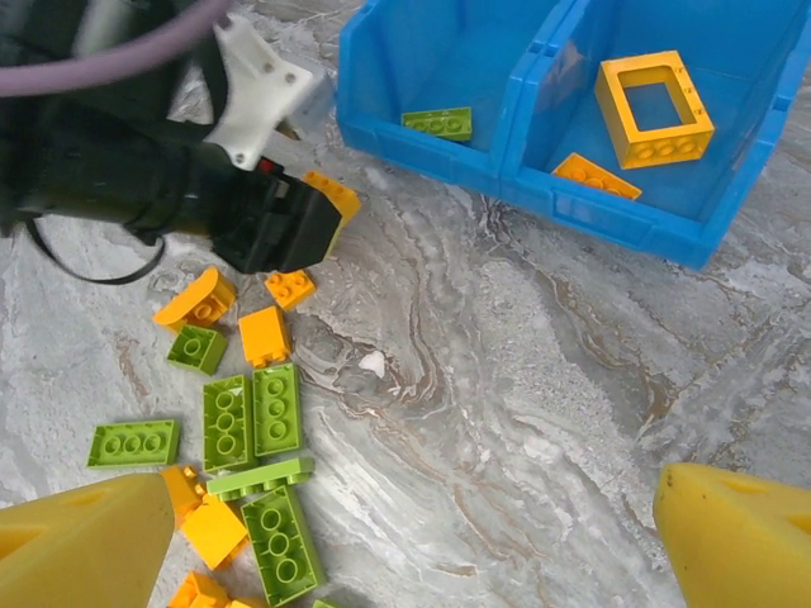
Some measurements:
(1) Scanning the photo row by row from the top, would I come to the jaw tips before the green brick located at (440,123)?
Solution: no
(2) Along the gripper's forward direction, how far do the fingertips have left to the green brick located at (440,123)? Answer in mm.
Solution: 412
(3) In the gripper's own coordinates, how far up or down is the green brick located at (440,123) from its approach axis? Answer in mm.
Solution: up 29
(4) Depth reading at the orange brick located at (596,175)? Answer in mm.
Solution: 391
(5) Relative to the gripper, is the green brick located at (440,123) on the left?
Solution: no
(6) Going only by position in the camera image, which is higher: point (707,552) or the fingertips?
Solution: the fingertips
